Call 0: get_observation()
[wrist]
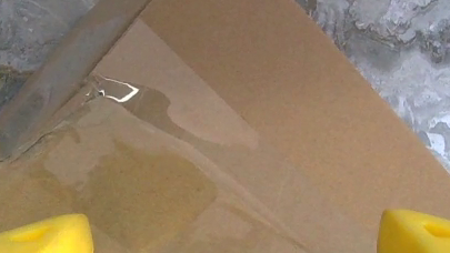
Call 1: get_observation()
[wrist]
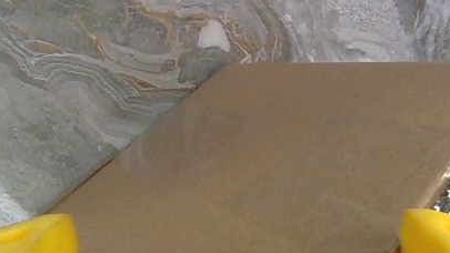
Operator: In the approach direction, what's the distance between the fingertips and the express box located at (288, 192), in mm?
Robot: 28 millimetres
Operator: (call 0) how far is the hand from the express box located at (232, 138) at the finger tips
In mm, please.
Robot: 37 millimetres
